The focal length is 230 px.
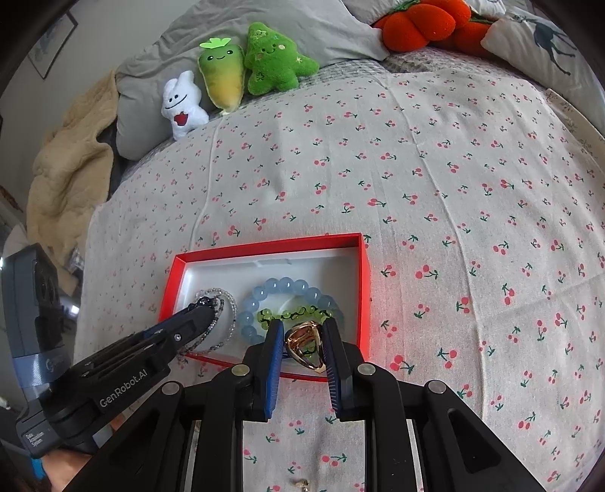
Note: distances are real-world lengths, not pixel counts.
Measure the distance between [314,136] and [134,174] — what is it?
44.6 cm

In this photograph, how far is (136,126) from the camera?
1.606ft

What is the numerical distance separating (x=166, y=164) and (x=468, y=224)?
48.9cm

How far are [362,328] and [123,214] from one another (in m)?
0.555

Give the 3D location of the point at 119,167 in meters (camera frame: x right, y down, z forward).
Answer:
(-0.712, -0.383, 0.631)

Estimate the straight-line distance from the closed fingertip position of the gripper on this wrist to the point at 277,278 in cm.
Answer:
6.0

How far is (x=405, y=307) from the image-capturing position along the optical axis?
16.8 cm

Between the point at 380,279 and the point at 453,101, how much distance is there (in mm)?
292

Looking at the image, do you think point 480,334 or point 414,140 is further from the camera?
point 414,140

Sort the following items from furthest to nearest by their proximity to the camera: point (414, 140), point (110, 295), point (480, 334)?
1. point (110, 295)
2. point (414, 140)
3. point (480, 334)

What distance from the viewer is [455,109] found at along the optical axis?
0.216m

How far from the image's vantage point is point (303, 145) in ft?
0.897

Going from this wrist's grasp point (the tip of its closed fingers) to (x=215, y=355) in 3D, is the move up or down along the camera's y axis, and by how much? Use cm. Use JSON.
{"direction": "down", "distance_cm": 3.2}

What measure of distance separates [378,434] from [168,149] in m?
0.554

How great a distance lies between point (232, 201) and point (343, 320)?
22.1 centimetres

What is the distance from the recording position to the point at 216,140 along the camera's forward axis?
1.104ft

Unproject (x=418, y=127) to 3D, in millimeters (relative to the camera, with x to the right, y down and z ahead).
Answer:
(146, -176, 231)

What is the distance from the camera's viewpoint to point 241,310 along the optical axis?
179 mm

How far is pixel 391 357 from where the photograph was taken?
15.5 centimetres

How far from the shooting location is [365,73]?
0.351m

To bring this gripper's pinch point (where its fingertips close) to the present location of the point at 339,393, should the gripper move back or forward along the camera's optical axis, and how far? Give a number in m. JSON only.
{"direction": "back", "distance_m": 0.060}

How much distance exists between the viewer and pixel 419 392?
6.6 cm

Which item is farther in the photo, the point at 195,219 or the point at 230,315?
the point at 195,219

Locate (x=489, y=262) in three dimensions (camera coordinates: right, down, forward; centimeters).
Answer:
(15.6, -0.3, 15.1)

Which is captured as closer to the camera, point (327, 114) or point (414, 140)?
point (414, 140)

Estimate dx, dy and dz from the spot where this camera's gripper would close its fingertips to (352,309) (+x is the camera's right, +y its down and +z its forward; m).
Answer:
(0.030, -0.010, 0.014)

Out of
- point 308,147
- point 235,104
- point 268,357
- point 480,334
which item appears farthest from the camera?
point 235,104
